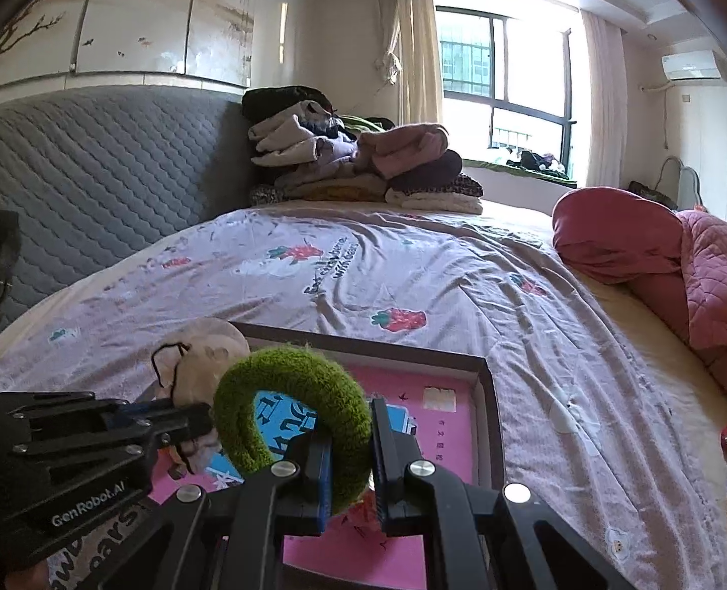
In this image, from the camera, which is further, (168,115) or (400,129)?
(400,129)

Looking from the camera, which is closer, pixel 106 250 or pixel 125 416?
pixel 125 416

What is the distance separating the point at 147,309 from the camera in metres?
0.410

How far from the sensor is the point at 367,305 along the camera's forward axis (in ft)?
1.441

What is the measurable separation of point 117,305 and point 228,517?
53.5 centimetres

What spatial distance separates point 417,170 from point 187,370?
3.689 feet

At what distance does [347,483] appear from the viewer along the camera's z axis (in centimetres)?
9.4

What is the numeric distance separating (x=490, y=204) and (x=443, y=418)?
1.331 m

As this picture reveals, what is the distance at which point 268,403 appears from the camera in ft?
0.863

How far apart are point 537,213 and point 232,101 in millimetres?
1565

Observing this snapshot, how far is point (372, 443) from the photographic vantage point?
91mm

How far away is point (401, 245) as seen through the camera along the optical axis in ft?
2.158

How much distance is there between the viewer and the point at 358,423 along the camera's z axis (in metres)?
0.094

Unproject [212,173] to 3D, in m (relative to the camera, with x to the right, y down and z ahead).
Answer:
(-0.581, -0.495, 1.048)

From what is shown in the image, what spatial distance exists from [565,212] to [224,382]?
2.853 feet

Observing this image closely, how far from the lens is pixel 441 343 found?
36.4 centimetres

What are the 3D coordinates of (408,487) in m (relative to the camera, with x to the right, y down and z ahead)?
(0.013, 0.051, 0.070)

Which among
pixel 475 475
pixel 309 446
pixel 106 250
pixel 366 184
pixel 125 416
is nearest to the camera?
pixel 309 446

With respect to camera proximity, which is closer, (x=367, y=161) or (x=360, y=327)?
(x=360, y=327)

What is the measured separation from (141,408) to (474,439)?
241 millimetres

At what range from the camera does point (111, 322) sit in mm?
370

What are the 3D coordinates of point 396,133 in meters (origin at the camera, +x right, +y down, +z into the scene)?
(0.131, -0.635, 1.090)

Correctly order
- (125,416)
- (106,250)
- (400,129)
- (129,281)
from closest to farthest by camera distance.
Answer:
(125,416)
(129,281)
(106,250)
(400,129)
